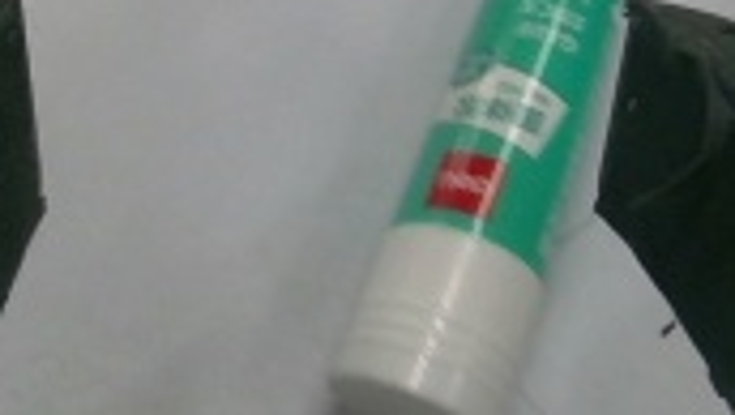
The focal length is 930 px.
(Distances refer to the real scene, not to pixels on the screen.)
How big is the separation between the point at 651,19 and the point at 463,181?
4.4cm

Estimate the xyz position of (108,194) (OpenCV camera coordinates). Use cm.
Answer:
(-4.7, -0.2, 16.3)

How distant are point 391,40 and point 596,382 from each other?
0.073 m

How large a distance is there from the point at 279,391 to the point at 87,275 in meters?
0.038

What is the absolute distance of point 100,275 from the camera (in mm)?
156

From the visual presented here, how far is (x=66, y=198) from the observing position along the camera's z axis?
16.2 cm

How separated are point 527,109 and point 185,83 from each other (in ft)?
0.215

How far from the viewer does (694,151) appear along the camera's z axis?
0.098 m

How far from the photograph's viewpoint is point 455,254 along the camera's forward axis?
137 millimetres

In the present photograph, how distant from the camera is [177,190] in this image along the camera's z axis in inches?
6.47

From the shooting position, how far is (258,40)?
179 mm

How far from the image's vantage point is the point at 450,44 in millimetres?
182

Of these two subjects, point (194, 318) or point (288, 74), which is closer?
point (194, 318)

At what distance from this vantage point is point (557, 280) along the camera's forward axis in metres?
0.164

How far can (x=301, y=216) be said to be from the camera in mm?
164

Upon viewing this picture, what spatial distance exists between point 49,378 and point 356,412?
50mm

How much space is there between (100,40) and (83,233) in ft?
0.135

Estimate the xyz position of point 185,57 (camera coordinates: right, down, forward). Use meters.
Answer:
(-0.036, -0.029, 0.177)

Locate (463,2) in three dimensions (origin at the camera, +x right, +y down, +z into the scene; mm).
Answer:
(19, -41, 187)
